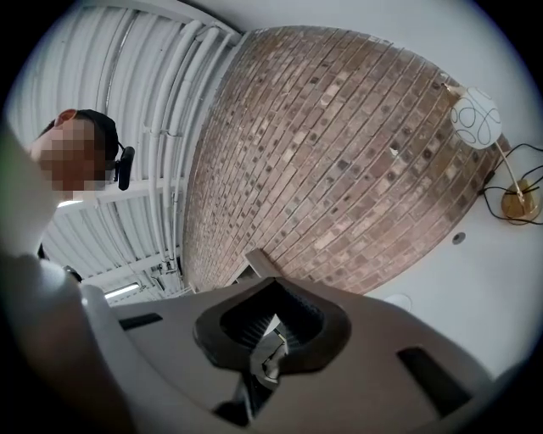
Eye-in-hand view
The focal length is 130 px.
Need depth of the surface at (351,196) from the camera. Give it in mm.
The camera is 468 millimeters from the surface at (351,196).
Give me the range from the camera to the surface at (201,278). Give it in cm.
Around 191 centimeters.
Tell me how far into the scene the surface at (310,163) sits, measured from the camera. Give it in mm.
Its depth is about 537 millimeters.
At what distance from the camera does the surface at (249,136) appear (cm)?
Roughly 71 centimeters from the viewpoint.
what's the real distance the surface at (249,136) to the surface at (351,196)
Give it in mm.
About 660 millimeters.
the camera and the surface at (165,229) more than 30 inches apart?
yes
